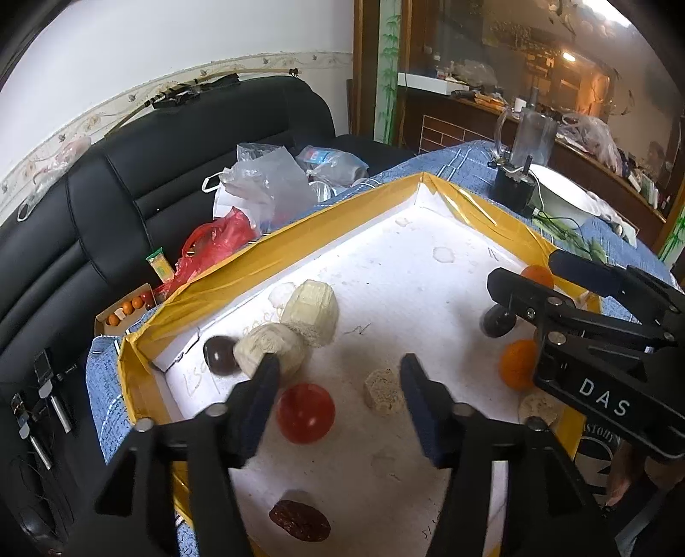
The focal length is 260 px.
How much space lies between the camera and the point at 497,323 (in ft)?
0.530

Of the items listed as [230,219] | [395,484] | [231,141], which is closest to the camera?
[395,484]

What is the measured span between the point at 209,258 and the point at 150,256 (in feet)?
1.002

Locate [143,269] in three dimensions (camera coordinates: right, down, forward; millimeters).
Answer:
(-563, -60, 601)

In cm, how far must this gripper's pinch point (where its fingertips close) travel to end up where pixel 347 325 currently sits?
4.5

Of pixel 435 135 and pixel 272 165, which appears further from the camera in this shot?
pixel 435 135

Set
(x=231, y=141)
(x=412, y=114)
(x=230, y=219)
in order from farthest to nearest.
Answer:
(x=412, y=114) → (x=231, y=141) → (x=230, y=219)

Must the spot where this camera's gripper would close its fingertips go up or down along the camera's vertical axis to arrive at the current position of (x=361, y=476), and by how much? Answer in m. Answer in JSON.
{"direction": "down", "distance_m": 0.062}

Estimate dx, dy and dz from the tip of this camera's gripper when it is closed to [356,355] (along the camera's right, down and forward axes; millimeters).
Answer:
(11, 6, 30)

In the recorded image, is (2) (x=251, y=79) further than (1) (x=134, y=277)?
Yes

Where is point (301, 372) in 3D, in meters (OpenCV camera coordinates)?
(-0.023, 0.049, 0.151)

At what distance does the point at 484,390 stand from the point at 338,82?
1.525 meters

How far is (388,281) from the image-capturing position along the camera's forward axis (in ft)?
0.664

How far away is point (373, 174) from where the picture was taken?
821mm

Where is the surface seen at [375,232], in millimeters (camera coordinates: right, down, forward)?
(33, -53, 241)

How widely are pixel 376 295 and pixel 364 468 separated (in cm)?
11.9

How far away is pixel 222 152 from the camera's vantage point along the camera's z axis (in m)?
0.704

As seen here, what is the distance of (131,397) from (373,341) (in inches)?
5.79

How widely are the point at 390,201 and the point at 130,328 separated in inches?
10.43

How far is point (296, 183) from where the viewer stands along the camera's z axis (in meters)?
0.546

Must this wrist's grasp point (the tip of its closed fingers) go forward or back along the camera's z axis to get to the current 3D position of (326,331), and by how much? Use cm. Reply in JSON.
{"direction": "forward", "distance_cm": 2.3}

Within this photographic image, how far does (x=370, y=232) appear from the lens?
0.240 m

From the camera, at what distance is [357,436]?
12.7 cm

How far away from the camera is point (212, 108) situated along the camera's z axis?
62.7 cm

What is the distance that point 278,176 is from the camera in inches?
19.83

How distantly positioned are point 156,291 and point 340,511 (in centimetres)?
72.3

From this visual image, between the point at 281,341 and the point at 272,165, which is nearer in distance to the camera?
the point at 281,341
